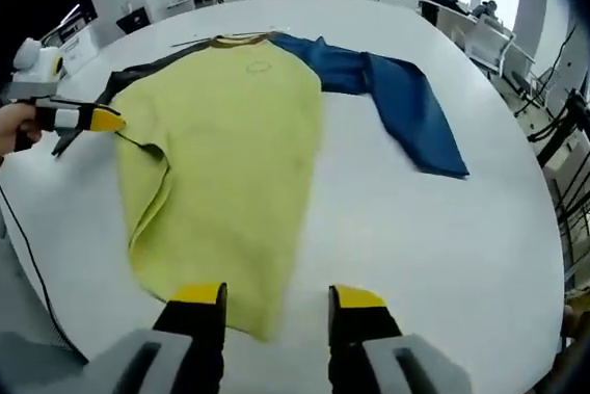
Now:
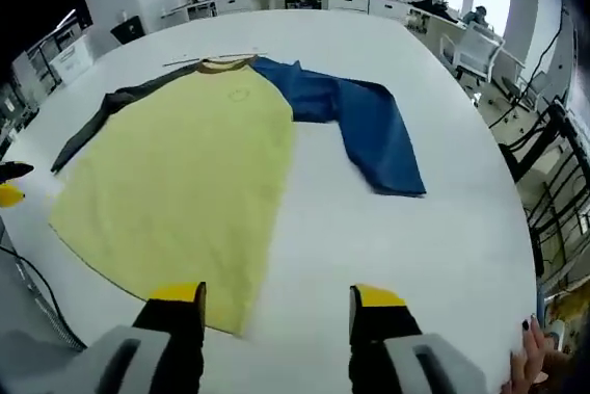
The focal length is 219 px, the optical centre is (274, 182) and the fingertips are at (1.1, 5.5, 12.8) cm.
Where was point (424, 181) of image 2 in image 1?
[465, 161]
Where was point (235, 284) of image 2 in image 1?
[261, 277]
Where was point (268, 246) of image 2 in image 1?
[299, 232]
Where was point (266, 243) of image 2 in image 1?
[296, 228]
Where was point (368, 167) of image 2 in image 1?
[408, 143]
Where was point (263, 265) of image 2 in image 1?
[292, 254]
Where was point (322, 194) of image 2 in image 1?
[362, 171]
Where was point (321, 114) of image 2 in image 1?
[353, 87]
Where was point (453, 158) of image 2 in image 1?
[486, 141]
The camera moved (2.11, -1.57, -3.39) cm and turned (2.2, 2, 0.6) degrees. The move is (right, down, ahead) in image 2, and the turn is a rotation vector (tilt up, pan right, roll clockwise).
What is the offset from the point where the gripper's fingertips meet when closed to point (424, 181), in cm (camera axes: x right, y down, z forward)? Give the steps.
In image 1: (465, 161)
Lens distortion: too large to triangulate
Estimated depth: about 19.9 cm
Right of the camera: about 16.4 cm
Down from the camera: about -0.2 cm
From the fingertips = (right, down, depth) - fingertips = (16.4, -0.2, 19.9) - (1.1, 5.5, 12.8) = (15.3, -5.7, 7.1) cm
Would closing now pinch that exact spot? no
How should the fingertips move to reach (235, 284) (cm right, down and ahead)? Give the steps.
In image 1: (261, 277)
Lens distortion: too large to triangulate
Estimated depth: about 15.9 cm
Right of the camera: about -3.1 cm
Down from the camera: about 8.1 cm
From the fingertips = (right, down, depth) - fingertips = (-3.1, 8.1, 15.9) - (1.1, 5.5, 12.8) = (-4.2, 2.6, 3.1) cm
Would closing now pinch that exact spot? no
